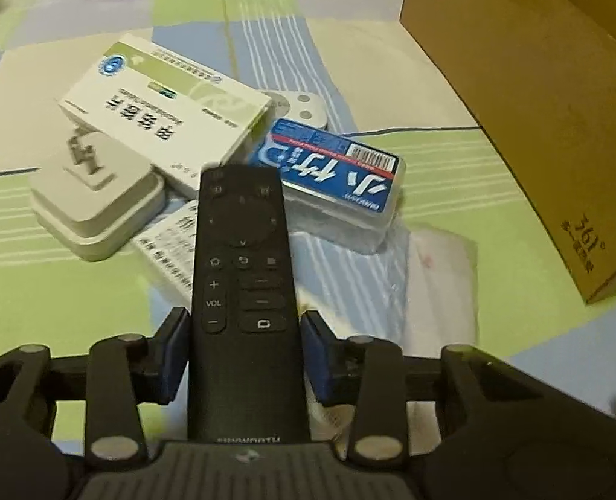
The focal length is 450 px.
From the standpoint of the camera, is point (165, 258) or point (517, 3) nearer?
point (165, 258)

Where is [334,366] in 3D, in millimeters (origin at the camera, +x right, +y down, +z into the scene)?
(7, 28, 107)

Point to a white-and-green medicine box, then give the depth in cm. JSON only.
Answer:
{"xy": [168, 110], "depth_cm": 23.9}

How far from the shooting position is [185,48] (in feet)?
1.11

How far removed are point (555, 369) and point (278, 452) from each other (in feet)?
0.68

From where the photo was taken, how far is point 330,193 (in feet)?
0.73

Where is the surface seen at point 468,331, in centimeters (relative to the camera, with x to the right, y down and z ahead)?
(7.8, 4.0, 20.6)

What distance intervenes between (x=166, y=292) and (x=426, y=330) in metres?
0.12

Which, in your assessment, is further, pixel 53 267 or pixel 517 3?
pixel 517 3

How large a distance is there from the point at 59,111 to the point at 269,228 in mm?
208

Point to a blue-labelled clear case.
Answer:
(333,181)

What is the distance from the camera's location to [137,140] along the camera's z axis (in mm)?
233

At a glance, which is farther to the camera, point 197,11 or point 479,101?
point 197,11

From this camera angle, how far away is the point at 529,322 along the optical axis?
22.9cm

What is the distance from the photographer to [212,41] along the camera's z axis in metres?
0.35

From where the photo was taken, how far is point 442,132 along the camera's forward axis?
0.31 metres

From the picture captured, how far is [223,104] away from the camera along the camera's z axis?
0.24 m

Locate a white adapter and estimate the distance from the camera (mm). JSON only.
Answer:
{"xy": [97, 199], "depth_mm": 206}

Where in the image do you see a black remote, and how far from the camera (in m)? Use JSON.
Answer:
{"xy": [243, 284], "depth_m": 0.161}

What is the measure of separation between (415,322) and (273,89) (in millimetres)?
202

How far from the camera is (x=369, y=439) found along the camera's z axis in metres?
0.07

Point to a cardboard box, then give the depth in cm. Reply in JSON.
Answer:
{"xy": [554, 108], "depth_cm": 24.1}
